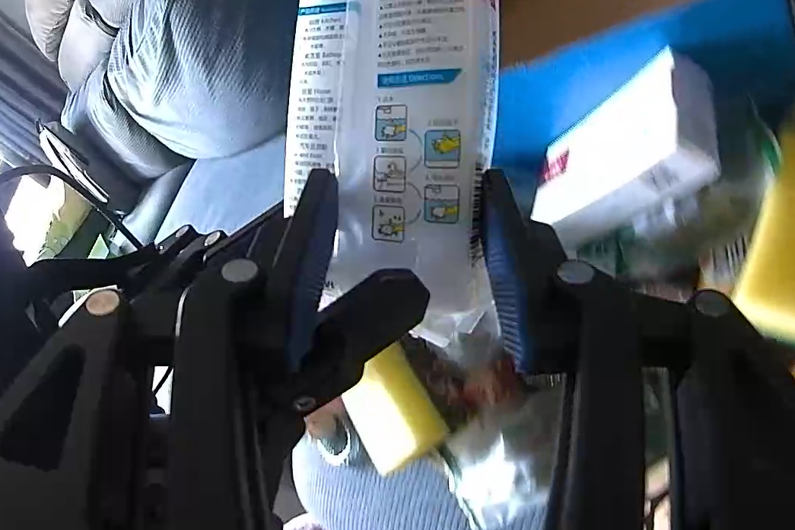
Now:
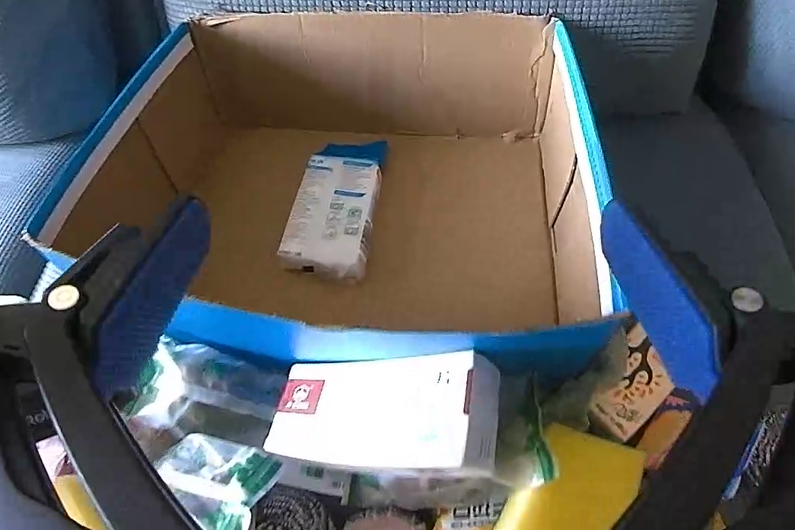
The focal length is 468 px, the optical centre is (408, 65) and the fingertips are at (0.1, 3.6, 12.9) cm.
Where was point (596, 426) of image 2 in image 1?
out of view
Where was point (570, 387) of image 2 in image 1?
out of view
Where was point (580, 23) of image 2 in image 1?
out of view
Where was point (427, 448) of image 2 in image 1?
[650, 145]
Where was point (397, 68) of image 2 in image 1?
out of view
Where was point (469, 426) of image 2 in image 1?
[677, 110]
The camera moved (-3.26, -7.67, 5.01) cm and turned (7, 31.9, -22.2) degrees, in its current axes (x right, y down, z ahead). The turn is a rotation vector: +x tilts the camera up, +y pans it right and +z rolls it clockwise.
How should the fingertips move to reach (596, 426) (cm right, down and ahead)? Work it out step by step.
Same point in image 1: out of view, so can't triangulate
Depth ≈ 18.6 cm
Right of the camera ≈ 10.5 cm
Down from the camera ≈ 20.1 cm
Offset = (right, down, depth) − fingertips = (10.5, 20.1, 18.6) − (0.1, 3.6, 12.9) = (10.4, 16.5, 5.7) cm
Would the fingertips close on that exact spot? no
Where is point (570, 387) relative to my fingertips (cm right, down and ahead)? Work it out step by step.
Same point in image 1: out of view, so can't triangulate
Depth ≈ 19.4 cm
Right of the camera ≈ 8.6 cm
Down from the camera ≈ 17.1 cm
Offset = (right, down, depth) − fingertips = (8.6, 17.1, 19.4) − (0.1, 3.6, 12.9) = (8.5, 13.5, 6.5) cm
Would the fingertips close on that exact spot? no
